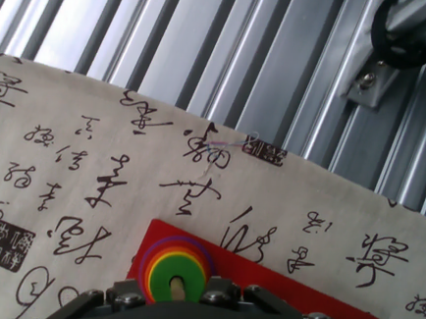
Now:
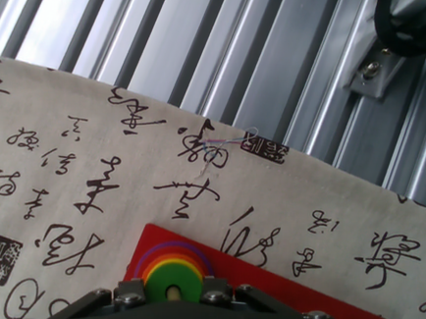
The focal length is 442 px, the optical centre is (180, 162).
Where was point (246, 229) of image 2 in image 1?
[245, 227]
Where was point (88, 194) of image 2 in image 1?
[98, 189]
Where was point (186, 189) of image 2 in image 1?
[189, 188]
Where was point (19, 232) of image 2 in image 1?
[32, 222]
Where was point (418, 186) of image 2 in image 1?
[409, 191]
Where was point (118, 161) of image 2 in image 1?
[127, 159]
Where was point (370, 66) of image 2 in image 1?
[366, 77]
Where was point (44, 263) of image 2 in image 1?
[55, 252]
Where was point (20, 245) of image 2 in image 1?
[33, 235]
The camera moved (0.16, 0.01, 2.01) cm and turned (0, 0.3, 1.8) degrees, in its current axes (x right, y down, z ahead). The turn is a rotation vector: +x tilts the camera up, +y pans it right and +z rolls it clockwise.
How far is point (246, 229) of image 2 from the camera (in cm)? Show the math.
In image 1: (245, 227)
Lens distortion: small
With the camera's turn undone = (245, 227) rotated by (0, -0.3, -1.8) degrees = (245, 225)
Shift in y = 225 - 229 = -4 px, too small to triangulate
Estimated depth ≈ 30.7 cm
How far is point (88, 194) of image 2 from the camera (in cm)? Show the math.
In image 1: (98, 189)
Lens distortion: small
With the camera's turn undone = (98, 189) rotated by (0, -0.3, -1.8) degrees = (96, 192)
Shift in x = 96 - 88 = 8 px, too small to triangulate
Estimated depth ≈ 30.2 cm
